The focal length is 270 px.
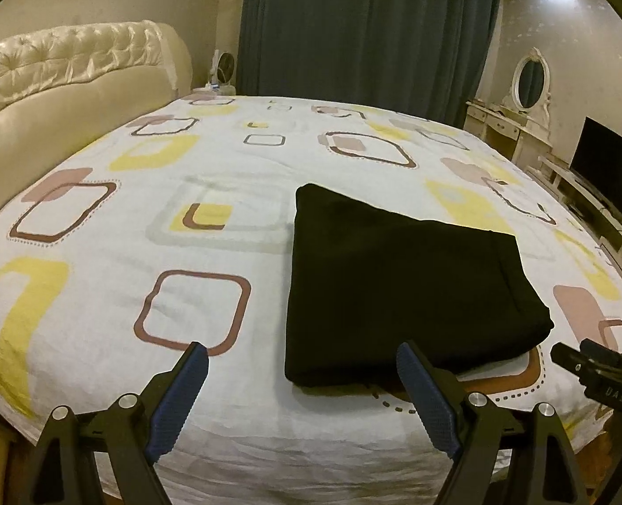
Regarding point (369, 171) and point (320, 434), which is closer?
point (320, 434)

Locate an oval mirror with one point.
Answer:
(530,83)

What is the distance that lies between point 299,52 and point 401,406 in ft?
10.171

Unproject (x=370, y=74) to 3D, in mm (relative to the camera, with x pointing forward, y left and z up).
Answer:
(2441, -654, 1949)

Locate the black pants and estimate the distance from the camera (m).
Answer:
[393,286], 0.234 m

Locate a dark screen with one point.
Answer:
[610,171]

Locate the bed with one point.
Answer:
(133, 251)

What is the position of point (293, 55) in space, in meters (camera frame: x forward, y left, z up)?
(2.321, 0.165, 2.113)

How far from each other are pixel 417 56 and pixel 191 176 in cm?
306.7

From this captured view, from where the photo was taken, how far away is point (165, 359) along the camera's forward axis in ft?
0.647

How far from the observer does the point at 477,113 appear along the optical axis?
7.564ft

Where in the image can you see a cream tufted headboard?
(58, 92)

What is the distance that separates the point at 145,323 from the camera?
0.729 ft

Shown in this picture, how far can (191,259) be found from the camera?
11.77 inches

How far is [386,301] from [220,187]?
350 millimetres

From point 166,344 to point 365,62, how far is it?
3116mm

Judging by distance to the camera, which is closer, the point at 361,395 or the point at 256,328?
the point at 361,395

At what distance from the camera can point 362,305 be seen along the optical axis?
214mm

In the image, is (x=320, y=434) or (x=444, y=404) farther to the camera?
(x=320, y=434)

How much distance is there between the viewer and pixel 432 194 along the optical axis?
52.6 centimetres

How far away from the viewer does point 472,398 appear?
0.067 meters

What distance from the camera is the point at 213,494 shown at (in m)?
0.135
